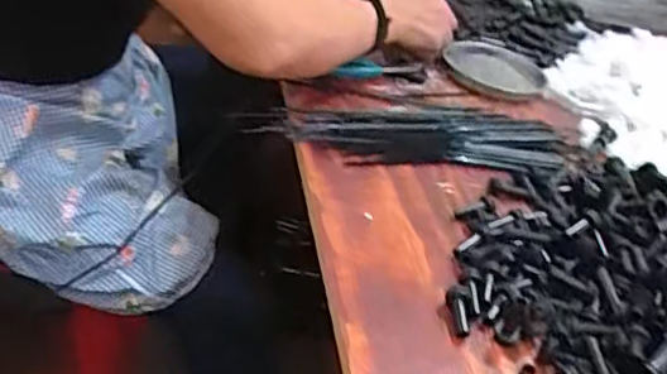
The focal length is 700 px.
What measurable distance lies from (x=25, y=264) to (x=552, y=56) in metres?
0.70

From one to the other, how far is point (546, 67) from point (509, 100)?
0.11 metres

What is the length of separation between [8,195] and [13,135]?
0.07 m

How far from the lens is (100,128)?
34.28 inches

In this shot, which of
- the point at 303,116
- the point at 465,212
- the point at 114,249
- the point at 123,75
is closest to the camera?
the point at 465,212

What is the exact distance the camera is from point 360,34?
734 mm

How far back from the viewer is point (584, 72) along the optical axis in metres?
0.90

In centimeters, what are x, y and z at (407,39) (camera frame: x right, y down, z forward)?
(8.6, -17.0, 81.3)

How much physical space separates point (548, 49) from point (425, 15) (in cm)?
22.6

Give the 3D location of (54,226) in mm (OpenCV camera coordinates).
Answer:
(-314, 45, 790)

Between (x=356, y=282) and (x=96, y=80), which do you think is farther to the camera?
(x=96, y=80)

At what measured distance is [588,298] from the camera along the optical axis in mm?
526

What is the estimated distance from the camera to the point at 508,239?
0.58 m

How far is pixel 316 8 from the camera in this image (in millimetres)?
696

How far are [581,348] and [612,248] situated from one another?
117mm

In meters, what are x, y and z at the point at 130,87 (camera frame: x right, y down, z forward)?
(-0.276, -0.135, 0.955)

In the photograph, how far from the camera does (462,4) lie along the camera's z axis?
1.03 meters

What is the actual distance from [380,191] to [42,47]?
47.9 cm

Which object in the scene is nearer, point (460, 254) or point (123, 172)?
point (460, 254)

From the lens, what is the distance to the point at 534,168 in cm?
69.1

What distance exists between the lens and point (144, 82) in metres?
0.99

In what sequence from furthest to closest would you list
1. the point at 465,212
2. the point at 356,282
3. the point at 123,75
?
1. the point at 123,75
2. the point at 465,212
3. the point at 356,282

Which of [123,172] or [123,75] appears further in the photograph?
[123,75]
